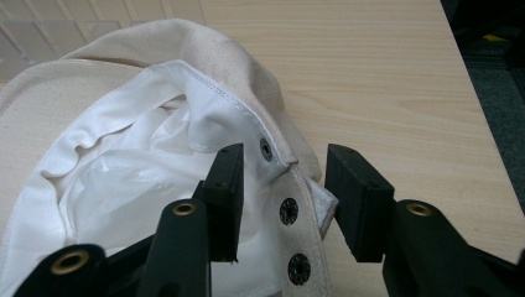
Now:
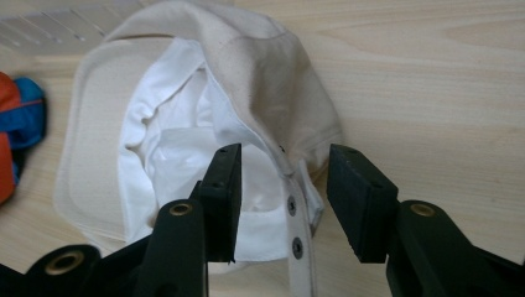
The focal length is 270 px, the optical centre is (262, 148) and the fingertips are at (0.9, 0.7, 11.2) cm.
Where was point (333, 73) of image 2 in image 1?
[304, 124]
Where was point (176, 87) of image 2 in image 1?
[131, 120]
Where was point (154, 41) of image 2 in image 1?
[121, 67]
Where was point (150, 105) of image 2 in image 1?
[93, 134]
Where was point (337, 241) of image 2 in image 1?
out of view
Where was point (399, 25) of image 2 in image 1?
[360, 93]
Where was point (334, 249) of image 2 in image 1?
out of view
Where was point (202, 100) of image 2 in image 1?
[160, 130]
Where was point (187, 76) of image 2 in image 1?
[147, 110]
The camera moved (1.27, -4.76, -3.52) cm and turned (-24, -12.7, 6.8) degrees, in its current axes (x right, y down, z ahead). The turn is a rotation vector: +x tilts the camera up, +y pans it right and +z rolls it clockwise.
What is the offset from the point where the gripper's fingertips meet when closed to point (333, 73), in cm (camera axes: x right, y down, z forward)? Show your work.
Match in image 1: (304, 124)
Lens distortion: small
Corrected for the turn = (304, 124) rotated by (24, 12.7, -6.8) degrees = (369, -19)
Parallax in y = -19 - 73 = -92 px
Pixels from centre = -19 - 148 = -167 px
Depth = (focal length · move down - pixels from centre · move ahead) / parallax = (270 · (-4.76) - (-167) · (-3.52)) / (-92) = (-1285.2 - 587.84) / (-92) = -1873.04 / (-92) = 20.4 cm
Right of the camera = (x - centre x) · depth / focal length = (333 - 262) · 20.4 / 270 = 5.4 cm
Down from the camera = (y - centre y) · depth / focal length = (73 - 148) · 20.4 / 270 = -5.7 cm
Offset = (right, down, depth) - fingertips = (5.4, -5.7, 20.4) - (0.9, 0.7, 11.2) = (4.5, -6.4, 9.2) cm
Between the fingers? no
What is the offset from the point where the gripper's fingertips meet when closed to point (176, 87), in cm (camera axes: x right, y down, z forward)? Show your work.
Match in image 1: (131, 120)
Lens distortion: small
Corrected for the turn = (131, 120) rotated by (24, 12.7, -6.8) degrees = (179, 15)
Parallax in y = 15 - 87 = -72 px
Pixels from centre = 15 - 148 = -133 px
Depth = (focal length · move down - pixels from centre · move ahead) / parallax = (270 · (-4.76) - (-133) · (-3.52)) / (-72) = (-1285.2 - 468.16) / (-72) = -1753.36 / (-72) = 24.4 cm
Right of the camera = (x - centre x) · depth / focal length = (176 - 262) · 24.4 / 270 = -7.8 cm
Down from the camera = (y - centre y) · depth / focal length = (87 - 148) · 24.4 / 270 = -5.5 cm
Offset = (right, down, depth) - fingertips = (-7.8, -5.5, 24.4) - (0.9, 0.7, 11.2) = (-8.7, -6.2, 13.2) cm
Between the fingers? no
